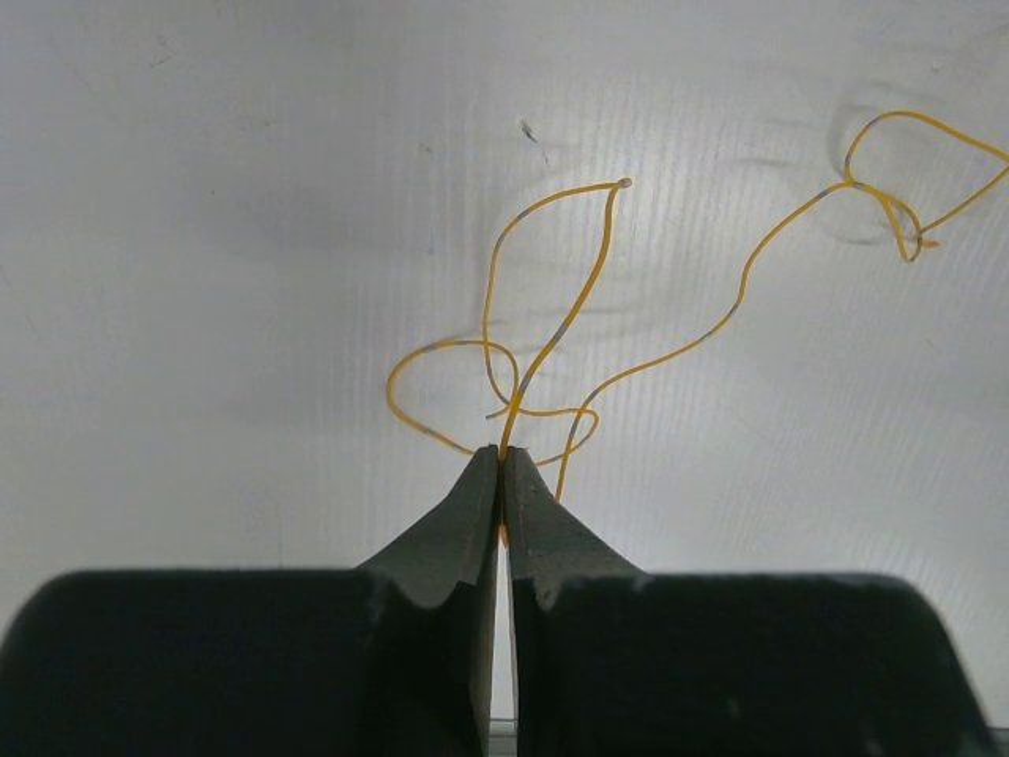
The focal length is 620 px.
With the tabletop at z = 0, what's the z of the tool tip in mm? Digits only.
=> 84
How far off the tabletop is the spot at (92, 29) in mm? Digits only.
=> 0
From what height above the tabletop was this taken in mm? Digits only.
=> 214
